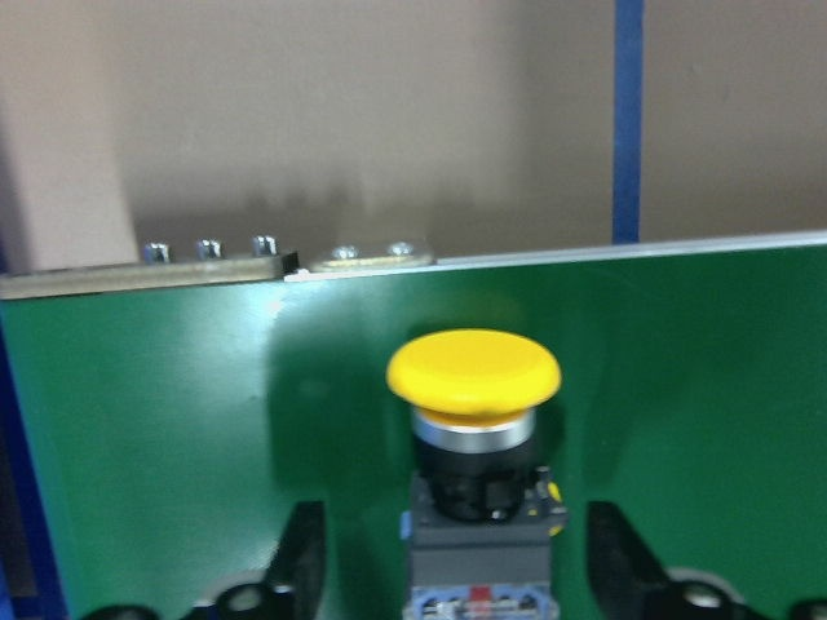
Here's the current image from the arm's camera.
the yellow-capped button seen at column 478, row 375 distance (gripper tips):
48 mm.
